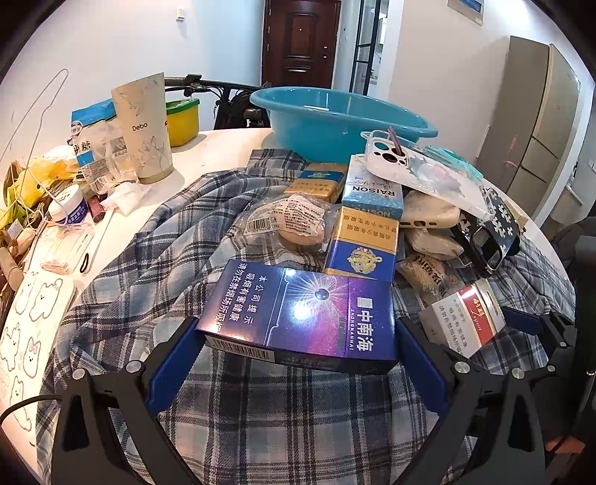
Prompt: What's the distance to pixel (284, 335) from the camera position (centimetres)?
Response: 9.6 cm

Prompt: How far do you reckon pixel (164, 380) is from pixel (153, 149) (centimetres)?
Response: 31.1 cm

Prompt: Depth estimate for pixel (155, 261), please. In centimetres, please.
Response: 17.6 cm

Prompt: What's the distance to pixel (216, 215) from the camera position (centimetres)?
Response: 20.7 cm

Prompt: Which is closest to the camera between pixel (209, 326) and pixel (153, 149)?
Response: pixel (209, 326)

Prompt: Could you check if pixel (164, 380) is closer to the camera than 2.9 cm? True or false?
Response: false

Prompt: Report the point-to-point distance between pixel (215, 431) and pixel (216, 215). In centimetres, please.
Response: 18.0 cm

